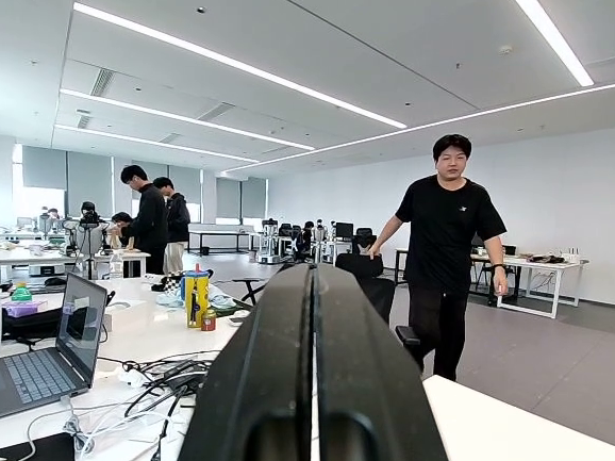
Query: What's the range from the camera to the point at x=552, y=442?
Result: 58.8 centimeters
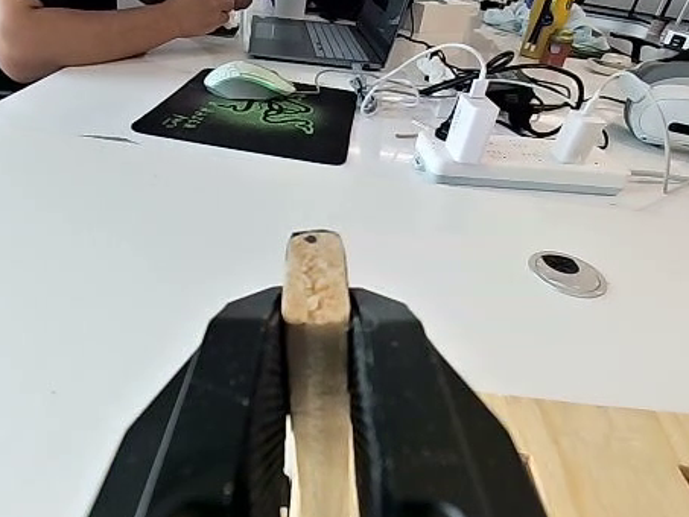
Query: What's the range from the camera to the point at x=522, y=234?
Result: 43.5 centimeters
